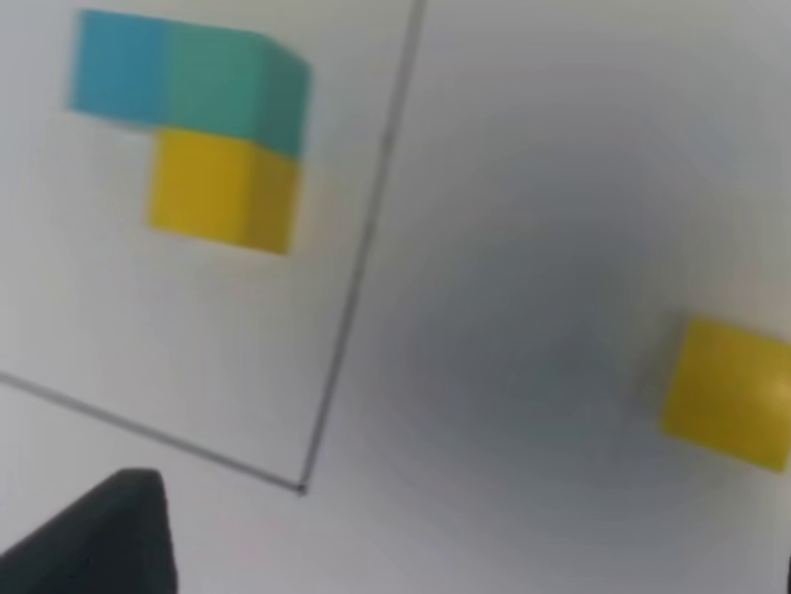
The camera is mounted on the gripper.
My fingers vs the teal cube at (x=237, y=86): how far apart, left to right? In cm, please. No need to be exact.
8 cm to the left, approximately.

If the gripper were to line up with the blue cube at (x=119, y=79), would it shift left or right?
Easy: left.

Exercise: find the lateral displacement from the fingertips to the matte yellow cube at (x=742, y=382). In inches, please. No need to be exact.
3 in to the right, approximately.

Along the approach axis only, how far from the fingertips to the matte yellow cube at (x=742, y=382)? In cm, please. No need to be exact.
Roughly 14 cm ahead of the tips.

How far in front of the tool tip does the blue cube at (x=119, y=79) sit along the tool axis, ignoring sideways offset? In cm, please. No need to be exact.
22 cm from the fingertips.

